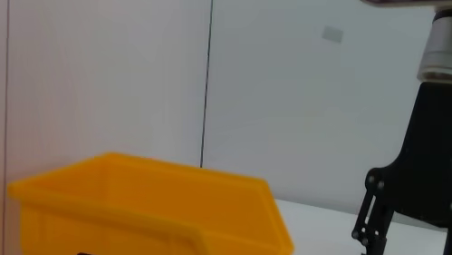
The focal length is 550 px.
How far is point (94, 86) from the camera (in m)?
0.627
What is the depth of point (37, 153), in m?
0.556
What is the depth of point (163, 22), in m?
0.748
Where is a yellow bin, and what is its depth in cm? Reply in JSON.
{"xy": [194, 242], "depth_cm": 40.8}
